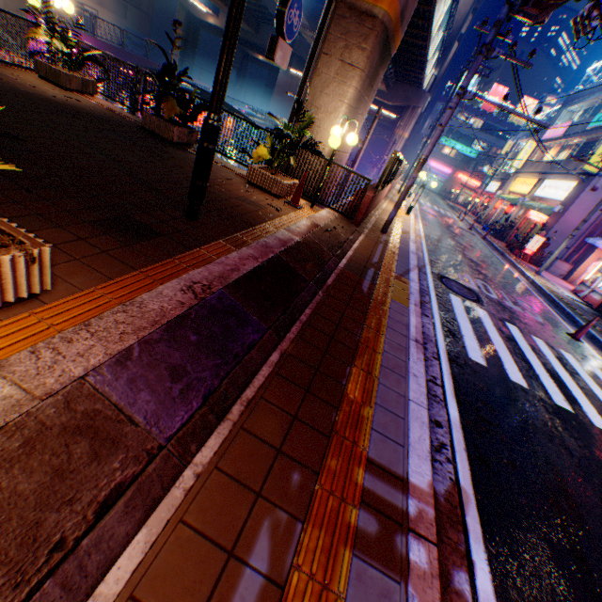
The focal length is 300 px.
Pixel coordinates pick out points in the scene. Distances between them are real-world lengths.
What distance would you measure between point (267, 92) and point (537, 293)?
68.3 m

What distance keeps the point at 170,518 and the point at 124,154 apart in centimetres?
646

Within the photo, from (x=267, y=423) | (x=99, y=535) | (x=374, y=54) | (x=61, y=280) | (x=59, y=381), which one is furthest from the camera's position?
(x=374, y=54)

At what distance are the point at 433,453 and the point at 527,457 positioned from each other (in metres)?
1.52

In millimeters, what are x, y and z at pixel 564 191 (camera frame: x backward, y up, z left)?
(-19938, 7258, -17476)

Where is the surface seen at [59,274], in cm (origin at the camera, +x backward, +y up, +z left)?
(-260, 23, 208)

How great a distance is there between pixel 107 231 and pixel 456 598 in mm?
4529

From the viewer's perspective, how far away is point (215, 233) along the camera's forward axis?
4.50m

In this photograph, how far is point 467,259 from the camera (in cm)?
1340

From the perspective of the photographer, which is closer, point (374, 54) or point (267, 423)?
point (267, 423)

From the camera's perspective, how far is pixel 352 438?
258 cm

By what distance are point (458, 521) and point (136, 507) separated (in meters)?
2.52

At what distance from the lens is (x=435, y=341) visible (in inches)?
207

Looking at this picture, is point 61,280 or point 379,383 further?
point 379,383

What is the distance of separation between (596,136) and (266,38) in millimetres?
34242

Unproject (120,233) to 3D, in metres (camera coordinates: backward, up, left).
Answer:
(-3.50, 0.78, 2.09)

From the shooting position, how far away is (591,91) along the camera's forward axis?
2358 cm

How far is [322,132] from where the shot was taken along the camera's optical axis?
28.1ft

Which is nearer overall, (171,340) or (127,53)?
(171,340)

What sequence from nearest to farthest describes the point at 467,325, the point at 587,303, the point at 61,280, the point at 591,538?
the point at 61,280 < the point at 591,538 < the point at 467,325 < the point at 587,303

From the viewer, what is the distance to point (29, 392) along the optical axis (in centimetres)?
169

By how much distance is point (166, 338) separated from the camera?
2432 millimetres

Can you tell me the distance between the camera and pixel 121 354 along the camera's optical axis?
6.97 feet
